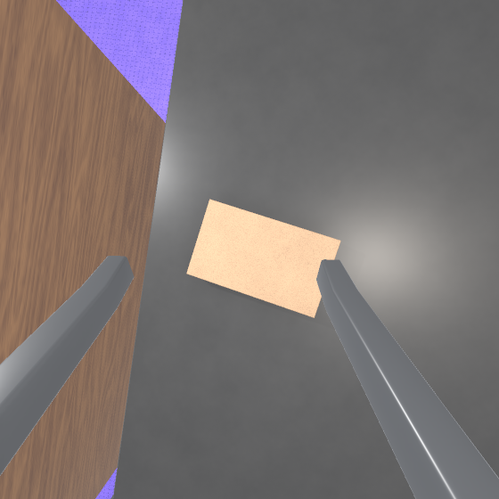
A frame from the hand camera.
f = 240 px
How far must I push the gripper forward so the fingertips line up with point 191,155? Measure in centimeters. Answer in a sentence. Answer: Counting only the direction the gripper points, point 191,155 is ahead of the jaw tips by 31.7 cm.
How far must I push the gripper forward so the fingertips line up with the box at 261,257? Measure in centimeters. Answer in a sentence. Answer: Counting only the direction the gripper points, the box is ahead of the jaw tips by 18.4 cm.
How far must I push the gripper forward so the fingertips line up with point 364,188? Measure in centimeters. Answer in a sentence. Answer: Counting only the direction the gripper points, point 364,188 is ahead of the jaw tips by 25.9 cm.
